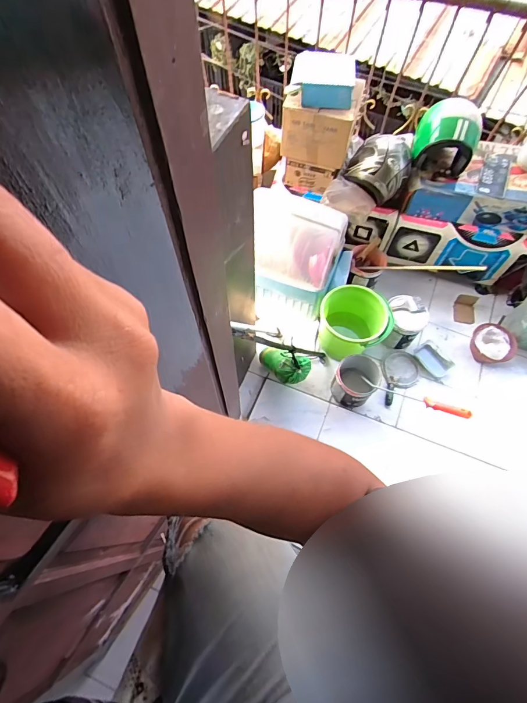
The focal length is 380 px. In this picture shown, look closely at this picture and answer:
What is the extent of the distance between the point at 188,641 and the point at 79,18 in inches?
21.98

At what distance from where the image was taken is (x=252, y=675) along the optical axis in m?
0.392

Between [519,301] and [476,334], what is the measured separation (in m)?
0.268

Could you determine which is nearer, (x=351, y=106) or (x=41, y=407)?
(x=41, y=407)

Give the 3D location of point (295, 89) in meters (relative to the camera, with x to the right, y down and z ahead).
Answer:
(0.126, -1.020, 1.493)

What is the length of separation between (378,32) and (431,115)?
510 millimetres

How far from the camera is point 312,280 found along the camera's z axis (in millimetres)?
1638

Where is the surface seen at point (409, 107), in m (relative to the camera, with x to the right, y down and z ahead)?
(0.781, -1.303, 2.049)

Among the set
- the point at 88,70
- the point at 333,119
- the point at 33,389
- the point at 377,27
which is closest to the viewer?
the point at 33,389

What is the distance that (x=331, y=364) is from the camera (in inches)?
66.36

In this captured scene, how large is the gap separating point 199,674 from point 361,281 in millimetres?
1658

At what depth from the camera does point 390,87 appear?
1908 millimetres

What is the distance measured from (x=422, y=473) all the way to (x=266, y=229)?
1276 millimetres

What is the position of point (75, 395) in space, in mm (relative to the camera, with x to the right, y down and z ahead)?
(-42, 10, 87)

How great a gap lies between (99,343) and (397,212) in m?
1.851

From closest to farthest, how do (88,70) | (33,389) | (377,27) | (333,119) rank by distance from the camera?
1. (33,389)
2. (88,70)
3. (333,119)
4. (377,27)

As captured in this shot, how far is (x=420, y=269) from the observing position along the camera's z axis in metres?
1.822

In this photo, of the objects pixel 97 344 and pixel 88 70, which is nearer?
pixel 97 344

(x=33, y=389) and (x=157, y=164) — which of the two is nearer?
(x=33, y=389)

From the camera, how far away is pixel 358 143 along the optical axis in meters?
1.828

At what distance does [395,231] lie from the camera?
176.2 centimetres

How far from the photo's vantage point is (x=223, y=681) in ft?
1.314

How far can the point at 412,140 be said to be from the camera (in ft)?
5.456
